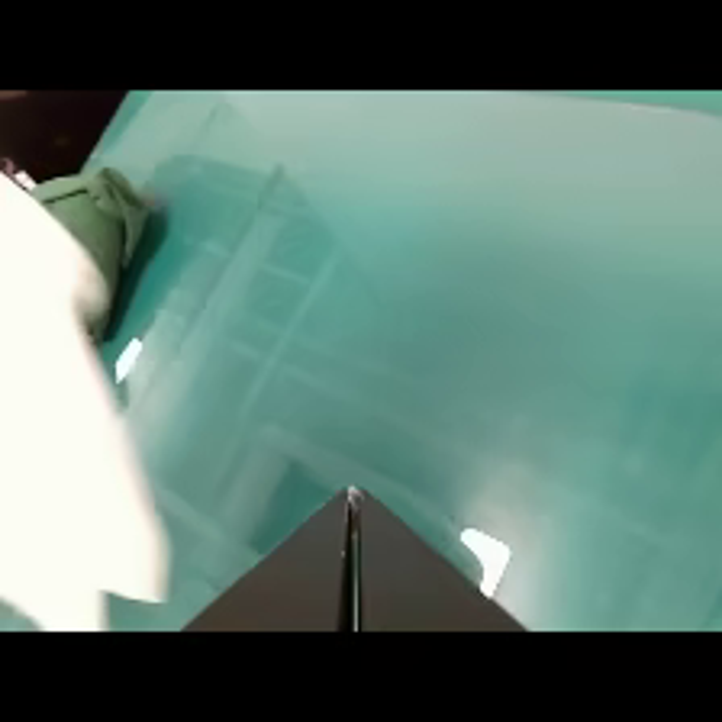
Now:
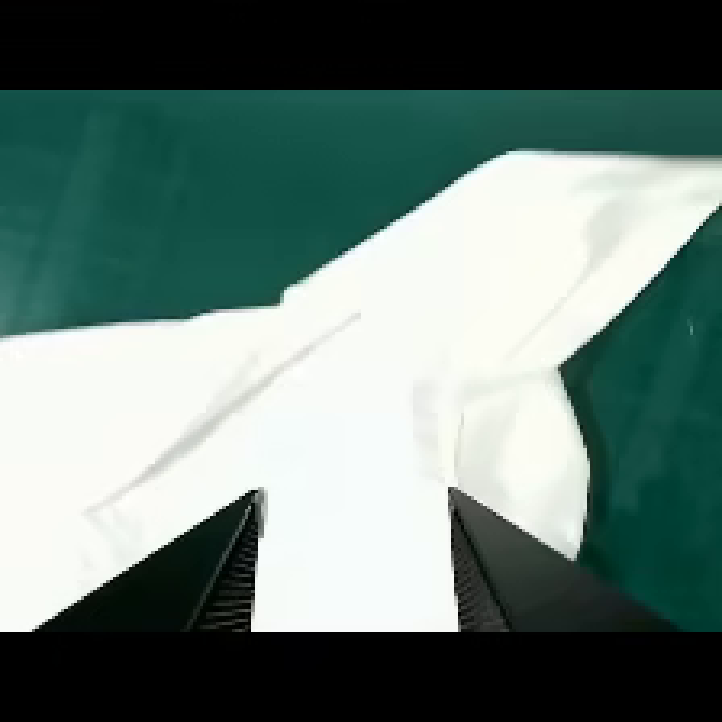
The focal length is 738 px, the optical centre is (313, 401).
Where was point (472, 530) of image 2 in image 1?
on the gripper
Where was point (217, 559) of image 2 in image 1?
on the gripper
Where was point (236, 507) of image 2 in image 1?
on the gripper
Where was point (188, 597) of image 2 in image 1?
on the gripper
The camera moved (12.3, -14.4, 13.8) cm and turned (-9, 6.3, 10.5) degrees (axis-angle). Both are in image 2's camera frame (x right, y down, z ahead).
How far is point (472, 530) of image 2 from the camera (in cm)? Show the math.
In image 1: it moves with the camera, so can't triangulate
Estimated depth ≈ 14.8 cm
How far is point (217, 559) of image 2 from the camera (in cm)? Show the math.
In image 1: it moves with the camera, so can't triangulate
Estimated depth ≈ 12.8 cm
